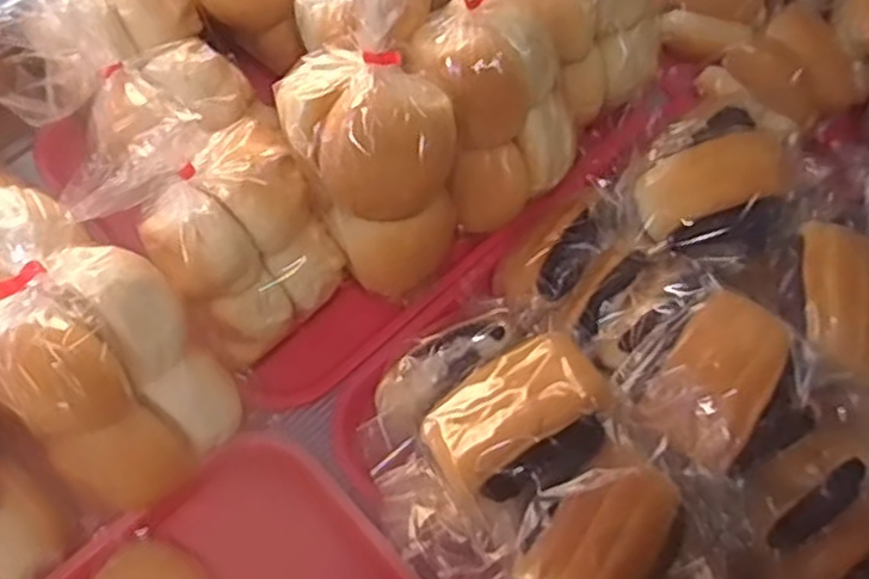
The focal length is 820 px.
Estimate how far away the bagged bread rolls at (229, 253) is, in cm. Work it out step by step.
Edge pixels: (191, 156), (307, 317)
True size ~ 12.6 cm
Size in pixels = sqrt((307 - 191)**2 + (317 - 156)**2) = 198 px
Distance = focal length * true size / size in pixels = 820 * 12.6 / 198 = 52.2 cm
